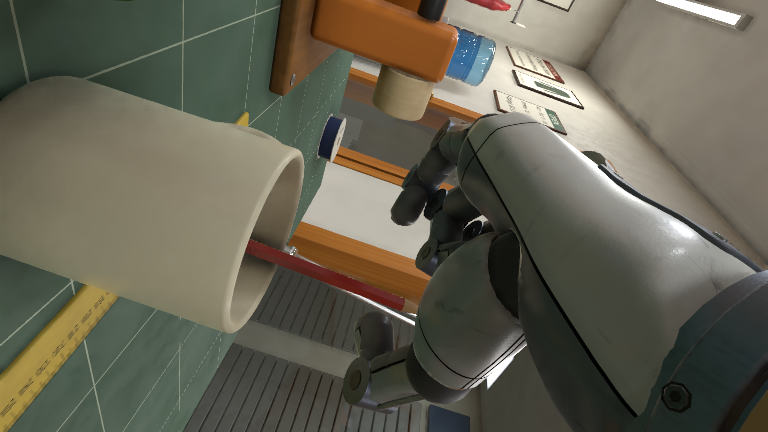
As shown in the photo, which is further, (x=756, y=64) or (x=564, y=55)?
(x=564, y=55)

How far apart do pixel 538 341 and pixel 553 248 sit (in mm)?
19

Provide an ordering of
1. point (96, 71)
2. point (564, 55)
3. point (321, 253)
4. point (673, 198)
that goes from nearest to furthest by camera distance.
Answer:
point (96, 71) < point (321, 253) < point (673, 198) < point (564, 55)

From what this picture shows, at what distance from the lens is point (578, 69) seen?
433.6cm

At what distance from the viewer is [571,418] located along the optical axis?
3.08 inches

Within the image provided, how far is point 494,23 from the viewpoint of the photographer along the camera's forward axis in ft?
13.84

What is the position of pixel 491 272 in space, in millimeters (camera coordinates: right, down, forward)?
(26, 14, 98)

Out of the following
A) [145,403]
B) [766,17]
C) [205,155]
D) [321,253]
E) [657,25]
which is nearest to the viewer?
[205,155]

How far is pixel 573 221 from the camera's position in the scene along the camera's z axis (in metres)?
0.08

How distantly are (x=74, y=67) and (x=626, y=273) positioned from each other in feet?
0.67

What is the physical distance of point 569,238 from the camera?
0.08m

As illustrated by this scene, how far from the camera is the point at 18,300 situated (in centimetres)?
17.6

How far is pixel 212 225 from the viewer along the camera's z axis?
13.1 cm

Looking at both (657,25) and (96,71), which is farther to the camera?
(657,25)

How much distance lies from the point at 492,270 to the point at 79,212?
12.8 cm

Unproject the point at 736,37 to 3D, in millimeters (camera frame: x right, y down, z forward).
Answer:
(2064, -1045, 2389)

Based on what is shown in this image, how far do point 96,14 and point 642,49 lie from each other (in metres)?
4.11

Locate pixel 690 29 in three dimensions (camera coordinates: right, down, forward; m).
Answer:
(2.128, -1.295, 2.833)

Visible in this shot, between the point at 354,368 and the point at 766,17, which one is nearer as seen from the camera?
the point at 354,368

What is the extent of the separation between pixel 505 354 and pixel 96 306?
231 millimetres

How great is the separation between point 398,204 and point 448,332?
9.5 cm

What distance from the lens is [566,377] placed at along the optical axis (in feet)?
0.25

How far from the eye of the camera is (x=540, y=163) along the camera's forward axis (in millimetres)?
104
